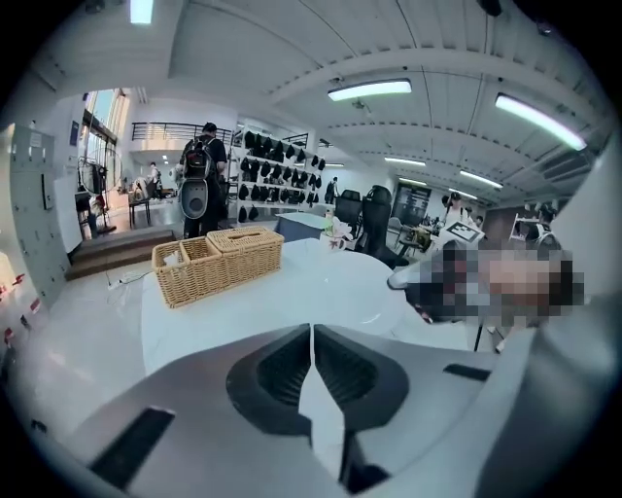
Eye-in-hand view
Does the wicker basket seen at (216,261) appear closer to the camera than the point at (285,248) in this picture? Yes.
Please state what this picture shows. The picture shows a wide-angle view, past a gripper's jaws, of a wicker basket on a white table in a large indoor workspace with several people in the background.
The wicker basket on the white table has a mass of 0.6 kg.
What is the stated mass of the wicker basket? The stated mass of the wicker basket is 0.6 kg.
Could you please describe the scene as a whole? The scene is a spacious, bright room with a white ceiling, long ceiling lights and a white table in the foreground that holds a woven basket. Behind the table, a person wearing a backpack stands near a wall rack holding rows of dark items, and other people are visible farther back. Part of the right side of the image is pixelated, and the dark jaws of a gripper appear at the bottom.
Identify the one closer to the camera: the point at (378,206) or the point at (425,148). The point at (378,206).
